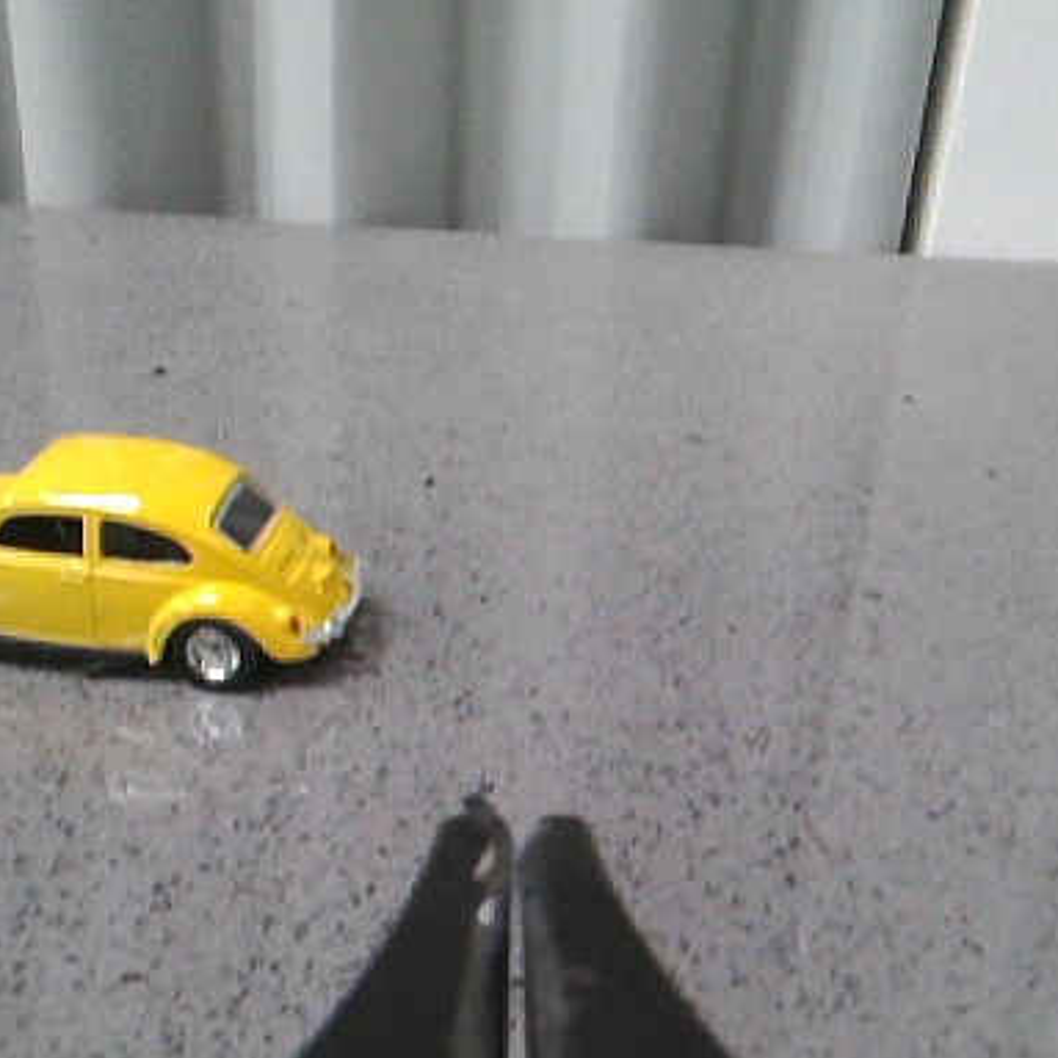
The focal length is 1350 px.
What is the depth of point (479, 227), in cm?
66.4
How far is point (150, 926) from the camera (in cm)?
22.1
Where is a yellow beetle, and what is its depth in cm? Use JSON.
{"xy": [145, 545], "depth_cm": 27.7}
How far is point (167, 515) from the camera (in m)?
0.277
